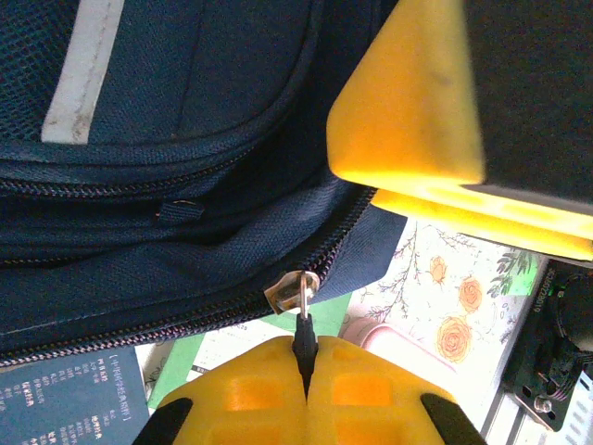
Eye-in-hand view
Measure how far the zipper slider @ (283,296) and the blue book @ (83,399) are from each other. about 144 millimeters
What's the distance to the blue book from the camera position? about 168 millimeters
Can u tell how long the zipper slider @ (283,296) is about 13 millimeters
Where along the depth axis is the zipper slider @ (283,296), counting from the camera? about 85 millimeters
